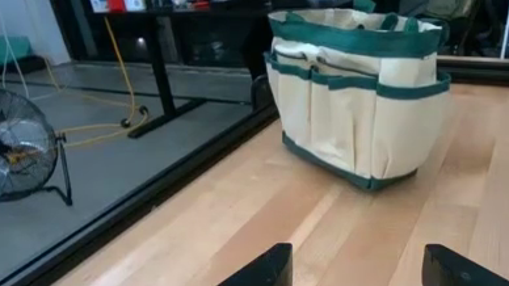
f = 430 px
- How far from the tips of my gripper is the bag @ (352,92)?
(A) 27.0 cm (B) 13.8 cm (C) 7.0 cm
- (A) 27.0 cm
